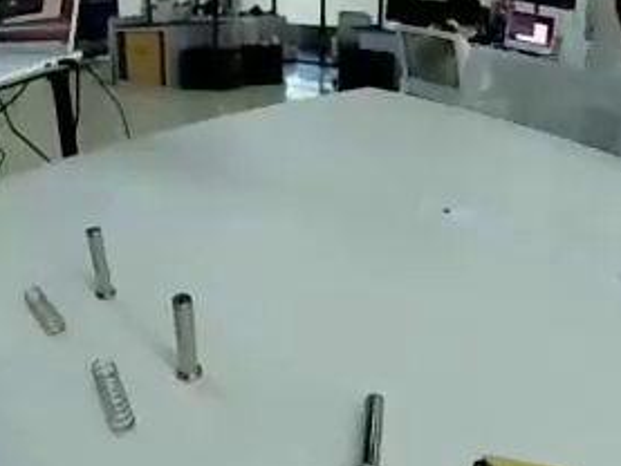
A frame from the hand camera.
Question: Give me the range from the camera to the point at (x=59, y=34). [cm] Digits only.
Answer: 63.0

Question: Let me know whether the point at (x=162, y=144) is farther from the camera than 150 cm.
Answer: No.

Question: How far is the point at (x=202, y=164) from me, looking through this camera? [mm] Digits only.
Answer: 703

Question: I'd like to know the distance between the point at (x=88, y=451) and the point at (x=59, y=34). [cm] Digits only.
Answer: 65.6

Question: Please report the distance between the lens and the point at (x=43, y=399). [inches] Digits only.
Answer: 10.2

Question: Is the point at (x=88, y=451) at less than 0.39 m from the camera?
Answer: Yes.

